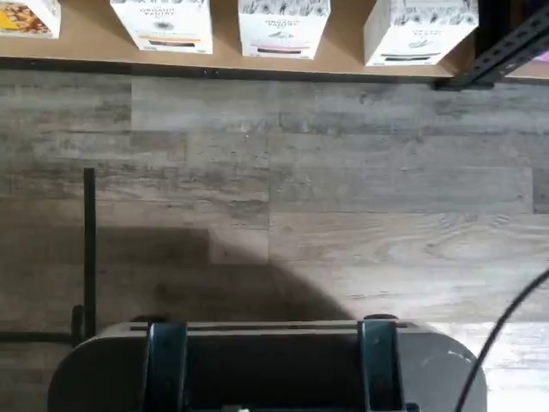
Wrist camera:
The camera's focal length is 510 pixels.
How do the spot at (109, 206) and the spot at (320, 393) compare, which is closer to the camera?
spot at (320, 393)
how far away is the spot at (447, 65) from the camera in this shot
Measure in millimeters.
881
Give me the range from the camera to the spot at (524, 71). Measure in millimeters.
925
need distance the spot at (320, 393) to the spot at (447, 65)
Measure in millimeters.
589
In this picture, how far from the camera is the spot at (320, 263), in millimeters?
933
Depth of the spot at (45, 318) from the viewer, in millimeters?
907
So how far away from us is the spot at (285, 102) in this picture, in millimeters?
942
